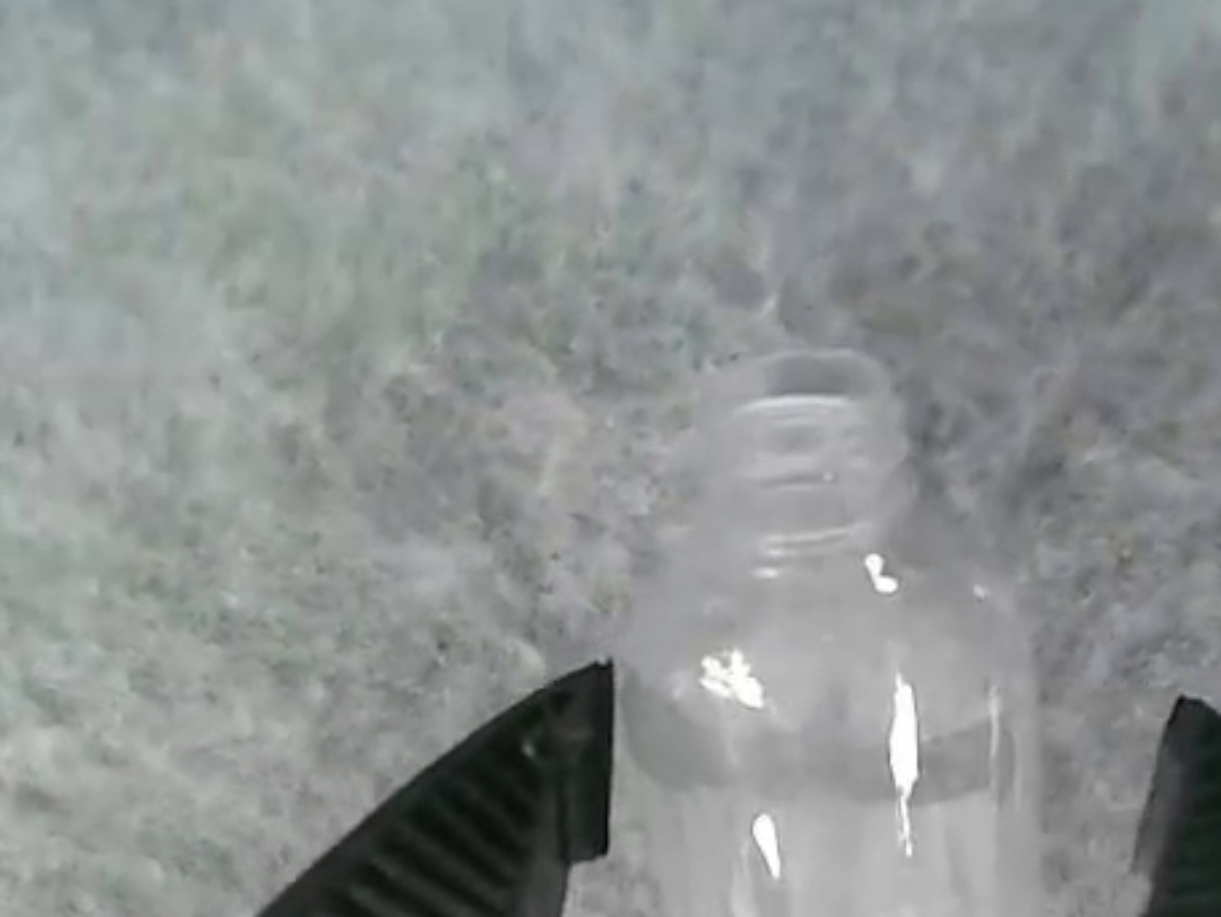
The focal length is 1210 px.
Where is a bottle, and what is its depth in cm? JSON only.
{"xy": [829, 692], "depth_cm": 13.6}
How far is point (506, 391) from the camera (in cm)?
13.3
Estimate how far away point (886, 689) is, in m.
0.135
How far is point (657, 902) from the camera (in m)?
0.160
